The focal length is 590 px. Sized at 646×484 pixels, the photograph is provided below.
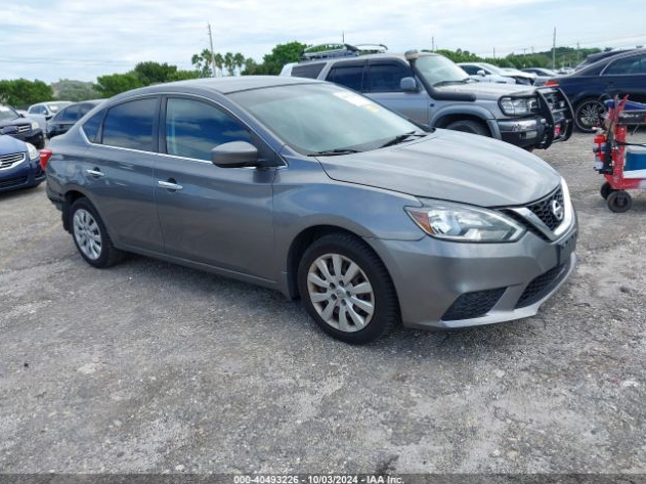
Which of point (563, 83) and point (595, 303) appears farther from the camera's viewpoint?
point (563, 83)

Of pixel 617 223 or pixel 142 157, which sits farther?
pixel 617 223

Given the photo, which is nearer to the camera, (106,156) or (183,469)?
(183,469)

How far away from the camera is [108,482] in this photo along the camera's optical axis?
266 cm

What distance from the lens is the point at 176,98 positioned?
453cm

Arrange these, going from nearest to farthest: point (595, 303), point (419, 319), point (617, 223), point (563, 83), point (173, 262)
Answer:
point (419, 319) < point (595, 303) < point (173, 262) < point (617, 223) < point (563, 83)

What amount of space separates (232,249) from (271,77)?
1.66 m

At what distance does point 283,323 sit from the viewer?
4098 millimetres

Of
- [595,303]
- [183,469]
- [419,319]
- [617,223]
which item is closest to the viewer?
[183,469]

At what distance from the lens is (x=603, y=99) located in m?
11.8

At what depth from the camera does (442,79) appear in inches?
360

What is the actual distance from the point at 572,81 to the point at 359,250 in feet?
34.8

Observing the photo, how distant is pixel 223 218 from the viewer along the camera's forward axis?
4.10 m

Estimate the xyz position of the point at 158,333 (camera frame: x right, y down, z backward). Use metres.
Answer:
(-1.16, 0.64, -4.12)

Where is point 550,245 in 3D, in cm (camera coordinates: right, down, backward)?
(131, 2, -338)

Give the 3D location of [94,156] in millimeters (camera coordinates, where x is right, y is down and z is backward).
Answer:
(-2012, -758, -5165)

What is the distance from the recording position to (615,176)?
19.7 ft

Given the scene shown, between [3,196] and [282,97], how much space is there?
781 centimetres

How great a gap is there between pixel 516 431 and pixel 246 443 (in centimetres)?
129

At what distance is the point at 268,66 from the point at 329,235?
208ft

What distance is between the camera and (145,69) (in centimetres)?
6734

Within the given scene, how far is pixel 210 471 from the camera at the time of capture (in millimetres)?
2674

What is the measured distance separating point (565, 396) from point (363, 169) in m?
1.68
